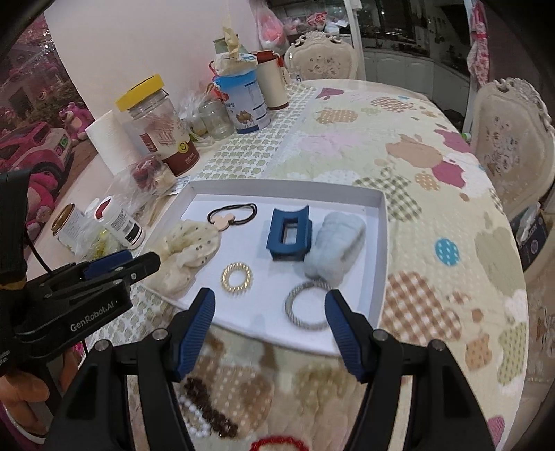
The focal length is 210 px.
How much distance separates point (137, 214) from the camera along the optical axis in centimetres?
39.6

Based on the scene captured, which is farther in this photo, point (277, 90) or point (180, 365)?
point (277, 90)

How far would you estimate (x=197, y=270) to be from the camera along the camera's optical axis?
0.278 metres

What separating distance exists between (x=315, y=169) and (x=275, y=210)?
13.6 cm

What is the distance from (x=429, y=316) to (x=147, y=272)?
28.4 centimetres

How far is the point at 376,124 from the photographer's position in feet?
1.315

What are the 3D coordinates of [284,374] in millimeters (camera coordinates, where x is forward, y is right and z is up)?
(184, 17, -140)

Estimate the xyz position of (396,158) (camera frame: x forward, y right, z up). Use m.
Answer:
(0.319, 0.237, 0.145)

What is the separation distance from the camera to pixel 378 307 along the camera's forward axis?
17.6 centimetres

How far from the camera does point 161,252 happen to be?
11.19 inches

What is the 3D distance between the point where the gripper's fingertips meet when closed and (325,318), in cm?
10.9

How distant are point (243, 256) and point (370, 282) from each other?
163 mm

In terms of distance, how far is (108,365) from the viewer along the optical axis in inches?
2.04

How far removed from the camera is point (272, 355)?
0.199 m

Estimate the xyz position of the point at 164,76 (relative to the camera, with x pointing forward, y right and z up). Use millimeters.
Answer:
(465, -322, 507)

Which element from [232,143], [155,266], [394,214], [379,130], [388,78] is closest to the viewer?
[155,266]

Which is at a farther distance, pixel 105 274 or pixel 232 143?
pixel 232 143

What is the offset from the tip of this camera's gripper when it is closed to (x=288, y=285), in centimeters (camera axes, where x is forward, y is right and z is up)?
(11.1, 2.3, -1.9)

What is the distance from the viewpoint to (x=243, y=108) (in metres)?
0.450

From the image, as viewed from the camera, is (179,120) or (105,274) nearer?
(105,274)

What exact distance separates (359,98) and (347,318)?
68.5cm

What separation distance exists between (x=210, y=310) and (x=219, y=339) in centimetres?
13.7

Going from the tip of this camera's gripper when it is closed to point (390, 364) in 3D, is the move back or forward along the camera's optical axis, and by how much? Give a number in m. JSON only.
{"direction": "back", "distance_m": 0.072}

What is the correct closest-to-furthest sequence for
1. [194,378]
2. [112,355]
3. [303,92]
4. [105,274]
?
[112,355] → [105,274] → [194,378] → [303,92]

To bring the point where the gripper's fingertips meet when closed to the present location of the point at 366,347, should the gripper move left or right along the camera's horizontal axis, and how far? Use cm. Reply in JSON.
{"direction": "right", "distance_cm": 3.8}

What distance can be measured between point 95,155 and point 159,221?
0.291 m

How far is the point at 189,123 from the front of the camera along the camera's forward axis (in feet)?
1.709
